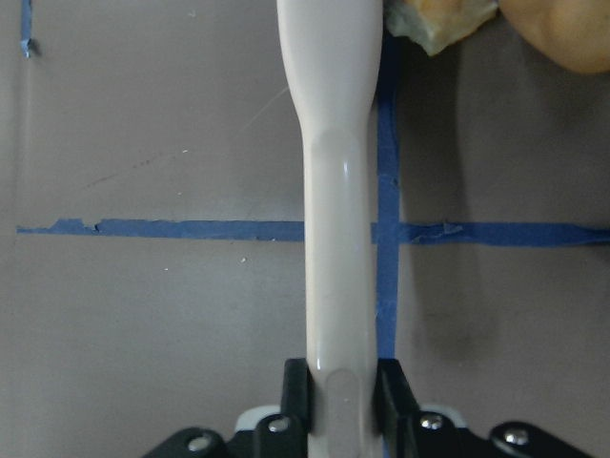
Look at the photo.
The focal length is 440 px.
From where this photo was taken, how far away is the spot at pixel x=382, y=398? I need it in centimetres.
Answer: 14.0 centimetres
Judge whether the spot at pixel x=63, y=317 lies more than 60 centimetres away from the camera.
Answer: no
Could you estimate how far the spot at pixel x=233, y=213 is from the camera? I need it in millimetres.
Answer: 233 millimetres
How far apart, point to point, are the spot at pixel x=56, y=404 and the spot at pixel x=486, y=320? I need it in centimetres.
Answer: 26.6 centimetres
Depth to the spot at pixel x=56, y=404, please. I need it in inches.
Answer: 11.1 inches
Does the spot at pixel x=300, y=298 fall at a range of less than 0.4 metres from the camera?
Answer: yes
